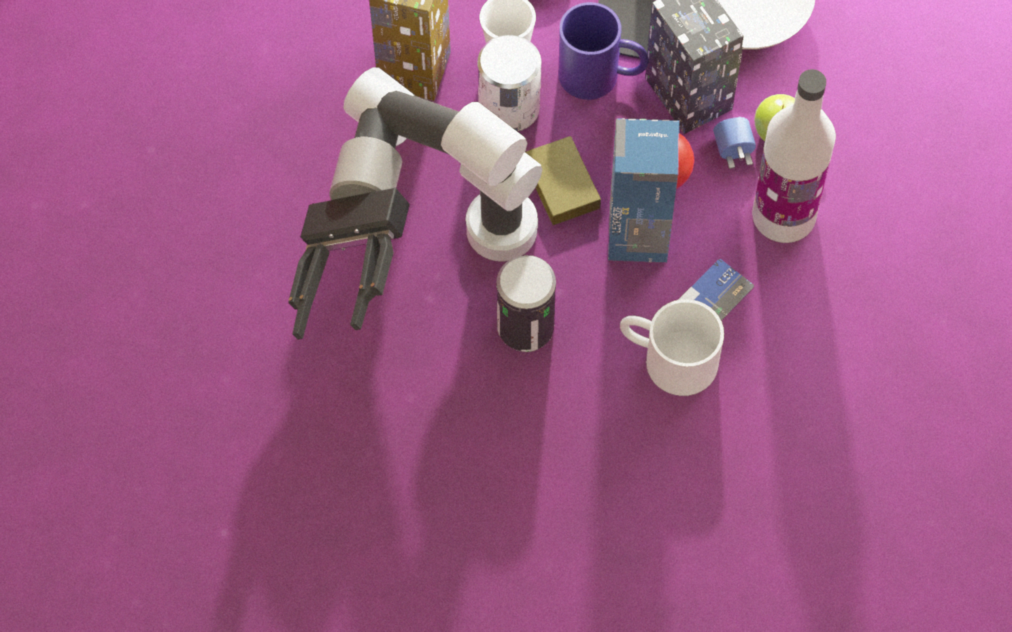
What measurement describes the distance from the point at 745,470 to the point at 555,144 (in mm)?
462

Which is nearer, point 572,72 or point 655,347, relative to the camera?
point 655,347

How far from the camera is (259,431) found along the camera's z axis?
268.6 cm

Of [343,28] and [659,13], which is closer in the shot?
[659,13]

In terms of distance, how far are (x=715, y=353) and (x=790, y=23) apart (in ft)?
1.632

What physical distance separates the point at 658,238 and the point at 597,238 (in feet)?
0.314

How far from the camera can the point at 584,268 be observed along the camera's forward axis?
2776mm

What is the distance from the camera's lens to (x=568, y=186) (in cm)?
279.6

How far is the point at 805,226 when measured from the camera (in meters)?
2.765

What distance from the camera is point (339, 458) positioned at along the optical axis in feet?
8.764

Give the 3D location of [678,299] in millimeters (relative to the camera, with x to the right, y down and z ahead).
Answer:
(202, -19, 2756)

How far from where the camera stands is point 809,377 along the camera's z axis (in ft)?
8.900

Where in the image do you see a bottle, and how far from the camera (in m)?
(794, 164), 2.624 m

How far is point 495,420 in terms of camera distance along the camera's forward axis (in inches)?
105.94

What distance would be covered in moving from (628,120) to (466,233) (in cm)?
27.7

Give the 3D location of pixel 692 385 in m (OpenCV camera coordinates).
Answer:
(0.212, 0.079, 2.682)

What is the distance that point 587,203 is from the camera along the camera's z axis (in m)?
2.786
